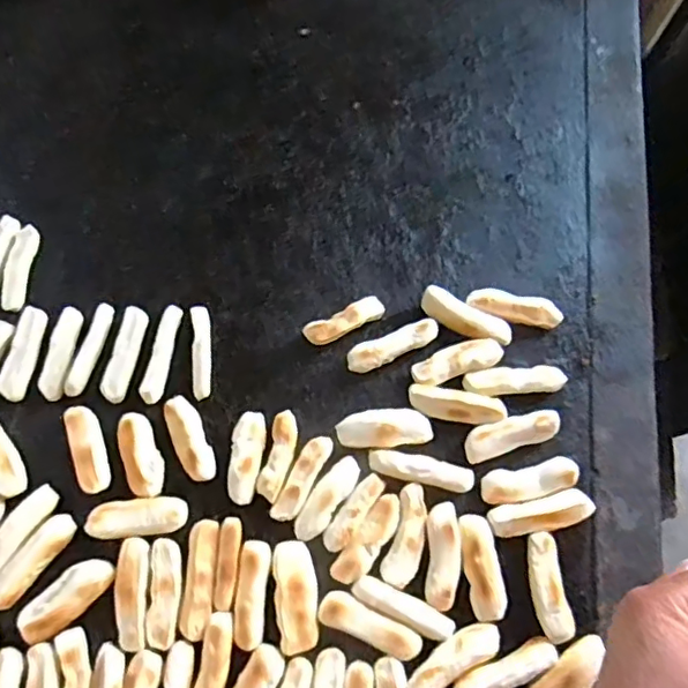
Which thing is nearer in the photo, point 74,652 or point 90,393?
point 74,652

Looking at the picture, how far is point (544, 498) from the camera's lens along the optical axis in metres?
0.455

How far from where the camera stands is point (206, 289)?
50.4 cm

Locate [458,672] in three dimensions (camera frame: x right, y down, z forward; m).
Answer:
(0.074, 0.212, 0.419)

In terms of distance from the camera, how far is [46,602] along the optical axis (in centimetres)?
43.5

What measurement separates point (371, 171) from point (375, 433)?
0.219 metres

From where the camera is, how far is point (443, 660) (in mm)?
424

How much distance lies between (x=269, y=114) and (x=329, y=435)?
28.0 centimetres

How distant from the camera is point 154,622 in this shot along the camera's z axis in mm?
432

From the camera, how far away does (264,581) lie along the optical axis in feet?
1.433

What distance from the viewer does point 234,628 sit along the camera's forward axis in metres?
0.433

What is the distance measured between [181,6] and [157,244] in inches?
9.38

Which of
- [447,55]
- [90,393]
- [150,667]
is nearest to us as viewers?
[150,667]

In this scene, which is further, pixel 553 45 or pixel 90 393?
pixel 553 45

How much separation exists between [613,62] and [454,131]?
163 mm

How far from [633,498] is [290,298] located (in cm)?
29.2

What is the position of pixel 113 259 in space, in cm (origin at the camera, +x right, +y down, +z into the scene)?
(-18.1, -6.7, 51.0)

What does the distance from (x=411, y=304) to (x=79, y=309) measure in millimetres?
256

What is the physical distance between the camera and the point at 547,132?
0.551 metres

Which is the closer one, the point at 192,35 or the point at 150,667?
the point at 150,667

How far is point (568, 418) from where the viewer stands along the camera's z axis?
48.7 centimetres

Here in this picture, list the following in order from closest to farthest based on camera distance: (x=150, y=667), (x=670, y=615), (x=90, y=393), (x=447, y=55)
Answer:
(x=670, y=615)
(x=150, y=667)
(x=90, y=393)
(x=447, y=55)

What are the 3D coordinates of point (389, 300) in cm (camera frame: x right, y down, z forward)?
(3.6, -3.4, 50.6)
